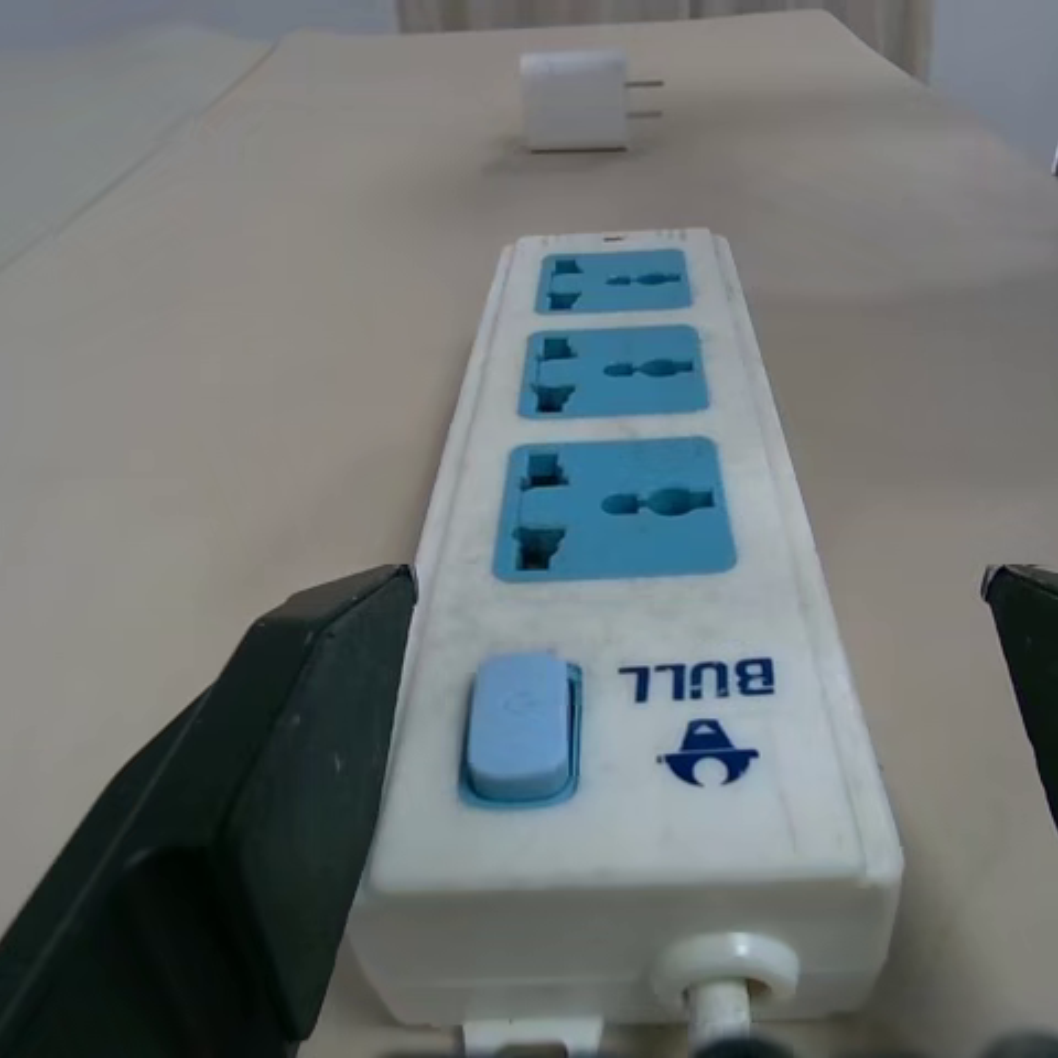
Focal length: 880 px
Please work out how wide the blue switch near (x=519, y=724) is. around 0.013m
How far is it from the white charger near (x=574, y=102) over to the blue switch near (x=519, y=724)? around 0.342m
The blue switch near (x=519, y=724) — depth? around 0.096m
